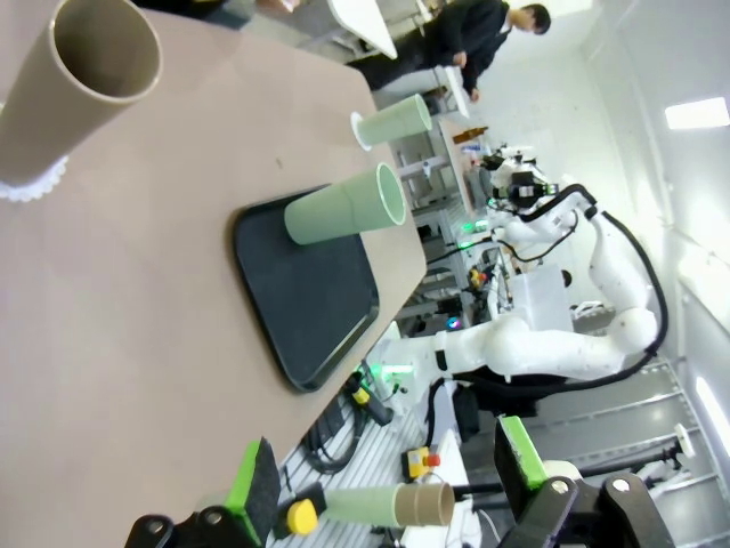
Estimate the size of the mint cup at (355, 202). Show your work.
True size ≈ 17.4 cm
Edges: (284, 221), (401, 191)
Apparent size = sqrt((401 - 284)^2 + (221 - 191)^2) = 121 px
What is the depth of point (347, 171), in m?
0.832
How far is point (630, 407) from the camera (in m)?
3.349
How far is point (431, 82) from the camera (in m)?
3.810
